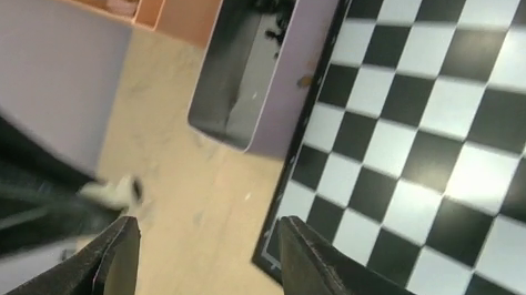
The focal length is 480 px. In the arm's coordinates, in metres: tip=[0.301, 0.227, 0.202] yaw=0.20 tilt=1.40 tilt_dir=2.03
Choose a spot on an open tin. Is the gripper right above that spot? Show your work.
Open tin: at (255, 47)
Spot straight below the gripper: (506, 272)
Error right in the image ≈ -0.189 m
Error up in the image ≈ 0.249 m
Image right, in the arm's axes = (cos(yaw), sin(yaw)) = (cos(0.20), sin(0.20)) = (0.980, 0.199)
Image up, in the arm's axes = (-sin(yaw), cos(yaw)) = (-0.199, 0.980)
Move = error right × image right + error up × image up = -0.189 × (0.980, 0.199) + 0.249 × (-0.199, 0.980) = (-0.235, 0.206) m
New position = tip + move = (0.301, 0.227) + (-0.235, 0.206) = (0.066, 0.433) m
Distance to move = √((-0.235)² + 0.206²) = 0.313 m
Lined up (within 0.02 m)? 0.313 ≥ 0.02, so no
